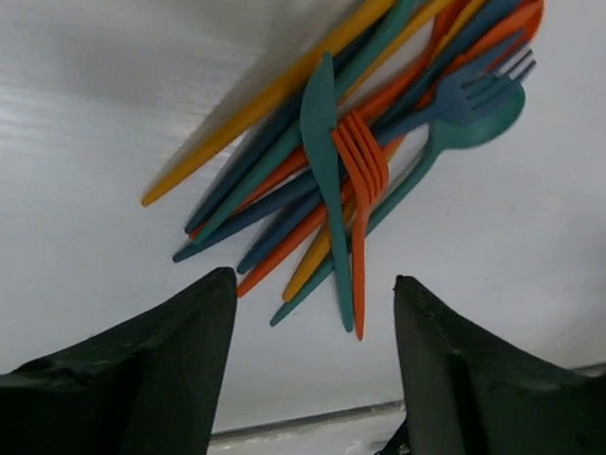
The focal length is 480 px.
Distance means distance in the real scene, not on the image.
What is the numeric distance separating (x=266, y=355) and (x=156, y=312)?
7.55 inches

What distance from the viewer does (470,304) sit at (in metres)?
0.35

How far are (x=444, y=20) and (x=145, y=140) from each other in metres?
0.13

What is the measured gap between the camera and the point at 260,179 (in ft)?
0.66

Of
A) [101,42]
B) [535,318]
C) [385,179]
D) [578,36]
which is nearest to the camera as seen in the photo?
[101,42]

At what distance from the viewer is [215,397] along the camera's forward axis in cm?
12.8

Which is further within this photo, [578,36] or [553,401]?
[578,36]

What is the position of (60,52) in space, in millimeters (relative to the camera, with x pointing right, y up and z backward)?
(-76, 55, -155)

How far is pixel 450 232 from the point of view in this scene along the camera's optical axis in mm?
288

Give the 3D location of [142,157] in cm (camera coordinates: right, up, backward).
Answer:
(-6.1, 2.7, -18.7)

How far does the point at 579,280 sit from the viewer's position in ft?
1.30

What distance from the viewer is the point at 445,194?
0.27 m

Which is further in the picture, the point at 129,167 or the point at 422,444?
the point at 129,167

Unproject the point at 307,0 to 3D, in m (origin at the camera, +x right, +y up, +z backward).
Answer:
(0.002, 0.082, -0.173)

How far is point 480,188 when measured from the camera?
27.3 centimetres

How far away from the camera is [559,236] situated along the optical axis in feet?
1.11

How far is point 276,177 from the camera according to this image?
0.21 meters

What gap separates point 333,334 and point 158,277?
4.93 inches

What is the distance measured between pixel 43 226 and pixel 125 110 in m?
0.06

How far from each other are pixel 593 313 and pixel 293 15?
429mm

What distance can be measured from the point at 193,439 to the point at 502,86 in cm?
17.2

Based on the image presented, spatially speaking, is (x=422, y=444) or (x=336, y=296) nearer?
(x=422, y=444)

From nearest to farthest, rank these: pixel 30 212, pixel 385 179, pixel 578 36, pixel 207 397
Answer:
pixel 207 397
pixel 30 212
pixel 385 179
pixel 578 36
